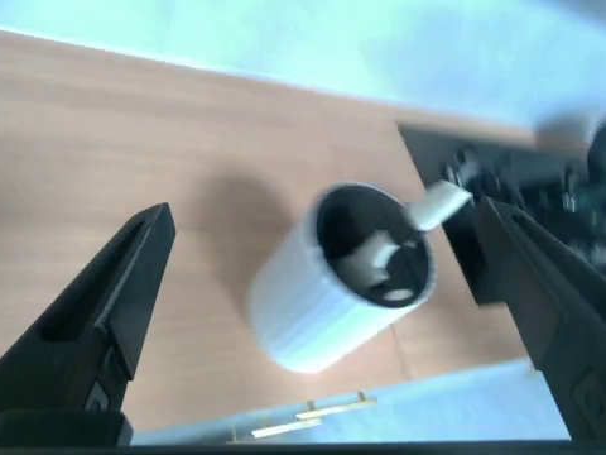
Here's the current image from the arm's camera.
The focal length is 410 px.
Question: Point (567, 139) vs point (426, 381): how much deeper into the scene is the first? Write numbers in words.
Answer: sixty-three centimetres

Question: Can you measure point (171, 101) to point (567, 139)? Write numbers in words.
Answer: one hundred seventeen centimetres

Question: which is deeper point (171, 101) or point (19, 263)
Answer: point (171, 101)

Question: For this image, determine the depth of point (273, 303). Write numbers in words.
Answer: forty-six centimetres

